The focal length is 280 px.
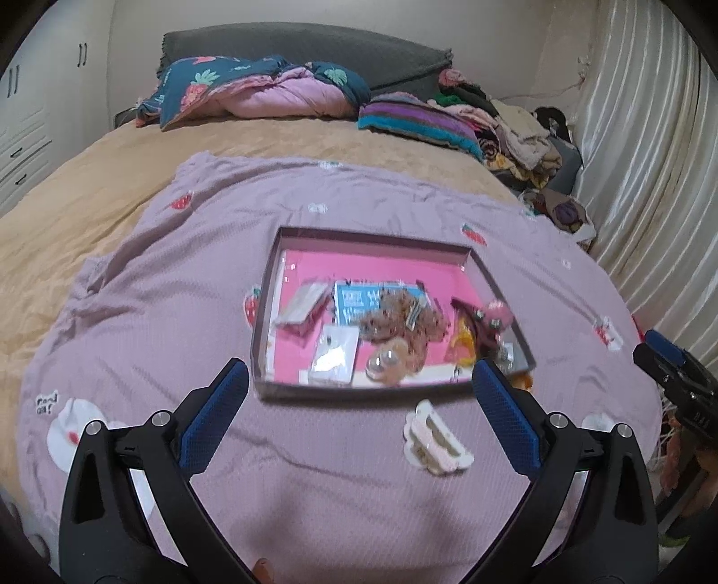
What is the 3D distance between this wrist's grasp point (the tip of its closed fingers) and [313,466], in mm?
135

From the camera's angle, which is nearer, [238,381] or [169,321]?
[238,381]

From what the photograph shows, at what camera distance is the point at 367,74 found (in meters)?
1.517

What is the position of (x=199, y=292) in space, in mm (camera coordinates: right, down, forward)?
(-187, 7, 289)

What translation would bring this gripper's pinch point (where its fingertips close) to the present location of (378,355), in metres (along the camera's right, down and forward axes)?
(0.019, 0.031, 0.128)

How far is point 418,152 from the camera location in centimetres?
94.1

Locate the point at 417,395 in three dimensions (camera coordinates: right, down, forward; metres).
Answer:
(0.057, 0.105, 0.248)

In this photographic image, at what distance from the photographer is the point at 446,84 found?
1.516 m

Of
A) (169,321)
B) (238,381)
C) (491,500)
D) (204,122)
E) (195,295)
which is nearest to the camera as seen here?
(238,381)

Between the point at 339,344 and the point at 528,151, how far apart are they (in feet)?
5.981

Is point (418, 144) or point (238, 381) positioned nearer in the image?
point (238, 381)

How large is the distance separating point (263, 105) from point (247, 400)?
1179 mm

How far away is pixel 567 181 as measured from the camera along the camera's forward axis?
1456 mm

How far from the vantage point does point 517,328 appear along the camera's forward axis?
31.1 centimetres

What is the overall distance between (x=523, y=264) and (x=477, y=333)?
27.7 cm

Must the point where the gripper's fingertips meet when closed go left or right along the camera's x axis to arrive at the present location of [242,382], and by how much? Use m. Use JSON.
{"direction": "left", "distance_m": 0.047}

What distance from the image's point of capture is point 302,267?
364 mm

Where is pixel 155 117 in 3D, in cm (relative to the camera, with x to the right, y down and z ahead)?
(-99.8, -83.0, 88.4)

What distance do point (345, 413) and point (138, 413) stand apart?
201mm

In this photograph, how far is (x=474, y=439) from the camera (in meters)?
0.231

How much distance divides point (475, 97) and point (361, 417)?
6.576ft

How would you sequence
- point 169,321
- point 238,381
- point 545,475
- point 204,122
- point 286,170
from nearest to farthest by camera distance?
1. point 545,475
2. point 238,381
3. point 169,321
4. point 286,170
5. point 204,122

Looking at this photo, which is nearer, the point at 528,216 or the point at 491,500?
the point at 491,500

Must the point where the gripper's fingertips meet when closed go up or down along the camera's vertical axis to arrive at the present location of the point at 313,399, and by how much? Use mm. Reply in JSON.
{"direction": "down", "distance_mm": 68}

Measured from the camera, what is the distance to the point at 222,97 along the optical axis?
0.852 metres

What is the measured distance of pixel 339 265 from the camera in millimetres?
380

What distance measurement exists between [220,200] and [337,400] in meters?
0.398
